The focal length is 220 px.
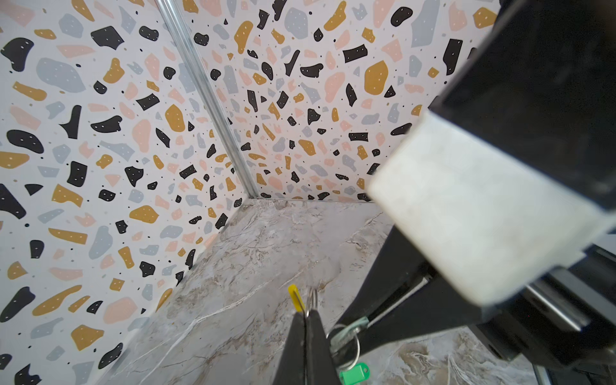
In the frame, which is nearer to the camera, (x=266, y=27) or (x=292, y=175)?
(x=266, y=27)

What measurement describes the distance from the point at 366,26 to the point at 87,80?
22.88 inches

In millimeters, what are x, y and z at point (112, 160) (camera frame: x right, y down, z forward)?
(-419, -88, 471)

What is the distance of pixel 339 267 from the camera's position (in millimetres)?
497

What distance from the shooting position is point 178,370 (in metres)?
0.415

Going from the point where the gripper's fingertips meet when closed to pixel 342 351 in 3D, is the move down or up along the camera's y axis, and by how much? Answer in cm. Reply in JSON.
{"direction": "down", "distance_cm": 2.1}

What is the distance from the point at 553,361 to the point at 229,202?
79.0cm

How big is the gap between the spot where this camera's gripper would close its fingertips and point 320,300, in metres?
0.382

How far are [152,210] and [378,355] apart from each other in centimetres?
58.6

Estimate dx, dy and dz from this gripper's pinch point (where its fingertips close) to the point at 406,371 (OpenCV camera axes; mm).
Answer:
(160, 190, 235)

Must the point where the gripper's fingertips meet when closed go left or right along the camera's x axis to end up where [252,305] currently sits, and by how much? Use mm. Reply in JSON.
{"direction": "left", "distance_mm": 112}

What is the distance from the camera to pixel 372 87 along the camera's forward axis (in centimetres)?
51.4

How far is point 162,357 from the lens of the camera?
1.451ft

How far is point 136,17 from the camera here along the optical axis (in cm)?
50.7

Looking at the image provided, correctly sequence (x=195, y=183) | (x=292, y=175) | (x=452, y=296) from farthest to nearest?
(x=292, y=175)
(x=195, y=183)
(x=452, y=296)

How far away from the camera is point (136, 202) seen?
0.516 metres

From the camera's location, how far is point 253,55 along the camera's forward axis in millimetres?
569

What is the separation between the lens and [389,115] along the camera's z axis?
53.7cm

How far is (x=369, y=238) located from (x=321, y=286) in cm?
16.5

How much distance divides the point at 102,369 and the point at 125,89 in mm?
580

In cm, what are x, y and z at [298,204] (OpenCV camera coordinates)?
(-1.6, 0.6, 71.6)

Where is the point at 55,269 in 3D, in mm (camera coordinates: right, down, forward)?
(-462, 113, 398)

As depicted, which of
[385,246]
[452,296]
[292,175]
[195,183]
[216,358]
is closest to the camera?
[452,296]

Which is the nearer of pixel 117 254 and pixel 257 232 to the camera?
pixel 117 254

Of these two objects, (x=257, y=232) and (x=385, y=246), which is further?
(x=257, y=232)

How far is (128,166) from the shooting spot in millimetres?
499

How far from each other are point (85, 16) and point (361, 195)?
29.93 inches
